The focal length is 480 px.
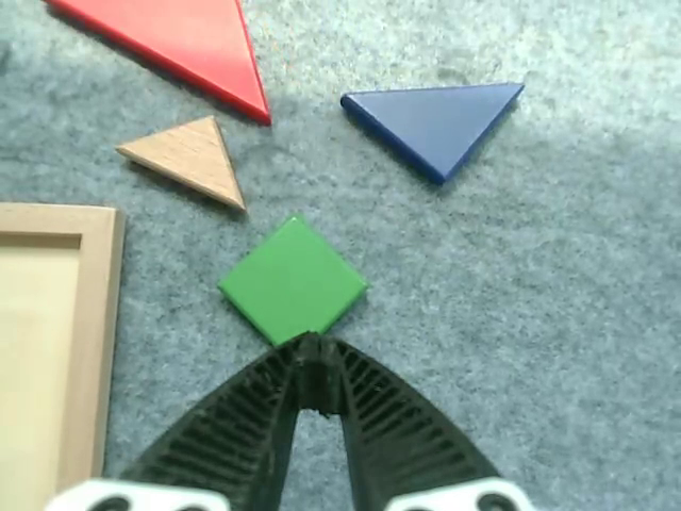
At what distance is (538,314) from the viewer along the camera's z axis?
0.171m

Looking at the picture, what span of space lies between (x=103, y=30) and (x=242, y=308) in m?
0.112

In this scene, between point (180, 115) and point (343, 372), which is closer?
point (343, 372)

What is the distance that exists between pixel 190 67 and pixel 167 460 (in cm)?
13.4

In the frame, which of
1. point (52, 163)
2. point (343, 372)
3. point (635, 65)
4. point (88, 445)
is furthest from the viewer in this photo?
point (635, 65)

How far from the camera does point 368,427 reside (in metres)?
0.093

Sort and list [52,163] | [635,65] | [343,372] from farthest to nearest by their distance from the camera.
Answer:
[635,65]
[52,163]
[343,372]

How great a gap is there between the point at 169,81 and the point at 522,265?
0.144 metres

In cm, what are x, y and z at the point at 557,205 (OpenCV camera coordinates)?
(7.5, -1.8, 17.8)

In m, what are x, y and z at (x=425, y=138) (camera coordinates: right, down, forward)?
(0.025, -0.041, 0.168)

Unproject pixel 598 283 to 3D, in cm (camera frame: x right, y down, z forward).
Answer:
(8.9, 1.0, 17.4)

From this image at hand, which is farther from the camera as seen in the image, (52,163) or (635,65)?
(635,65)

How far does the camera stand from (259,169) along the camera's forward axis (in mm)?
172

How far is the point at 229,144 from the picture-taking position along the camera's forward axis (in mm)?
172

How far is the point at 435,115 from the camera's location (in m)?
0.171

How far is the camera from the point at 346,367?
113 millimetres

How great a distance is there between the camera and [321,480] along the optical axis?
6.18 inches

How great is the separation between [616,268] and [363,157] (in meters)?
0.101

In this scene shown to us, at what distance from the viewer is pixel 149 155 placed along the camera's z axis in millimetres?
160

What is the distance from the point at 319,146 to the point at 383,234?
40mm

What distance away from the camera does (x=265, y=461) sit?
0.276ft

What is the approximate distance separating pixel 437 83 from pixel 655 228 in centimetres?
9.8

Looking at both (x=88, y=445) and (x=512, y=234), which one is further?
(x=512, y=234)
